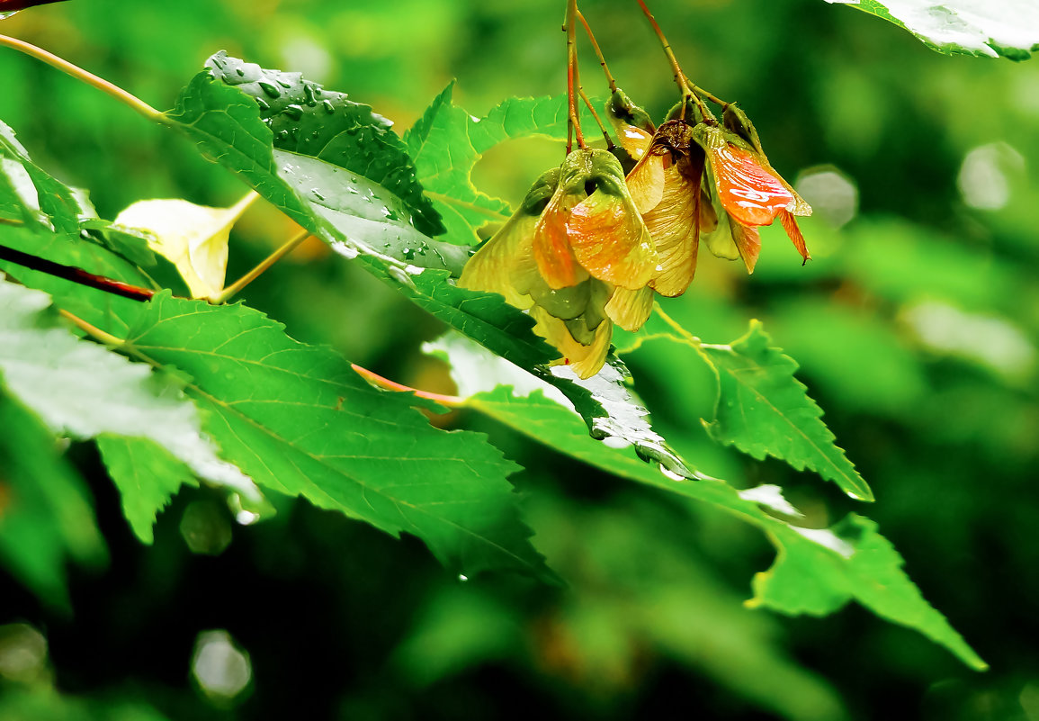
Input: Determine the length of the wet leaf at <367, 242>. I need it in cm.
Output: 7.2 centimetres
Input: Between the leaf stem at <407, 388> and the winged maple seed at <572, 258>, what's closest to the camera?
Output: The winged maple seed
Input: What's the distance between the wet leaf at <367, 242> and the winged maple seed at <572, 258>? I need it in cm.
Output: 2.4 centimetres
